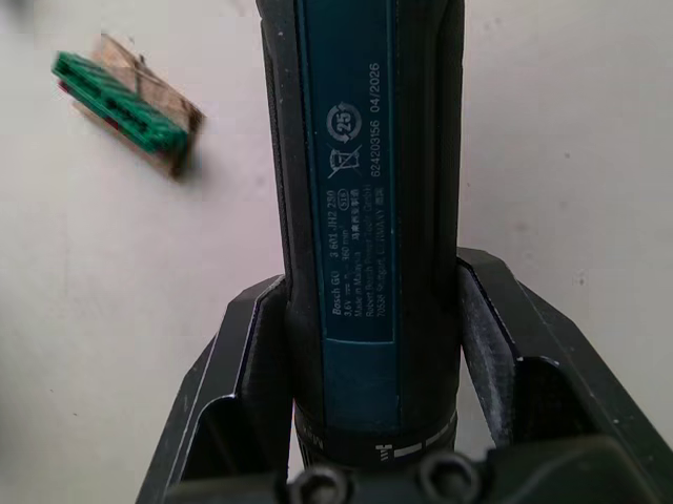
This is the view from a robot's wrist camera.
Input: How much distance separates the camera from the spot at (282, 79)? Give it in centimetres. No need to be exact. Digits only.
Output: 7
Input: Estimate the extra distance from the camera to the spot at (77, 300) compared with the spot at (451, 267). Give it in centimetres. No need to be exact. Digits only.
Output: 8
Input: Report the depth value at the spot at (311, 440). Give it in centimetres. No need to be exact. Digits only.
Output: 9
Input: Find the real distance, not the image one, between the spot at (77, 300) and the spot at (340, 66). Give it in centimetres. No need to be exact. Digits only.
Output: 15
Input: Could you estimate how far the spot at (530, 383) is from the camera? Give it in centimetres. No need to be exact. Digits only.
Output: 6
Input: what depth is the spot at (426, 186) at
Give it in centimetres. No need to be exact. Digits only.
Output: 7
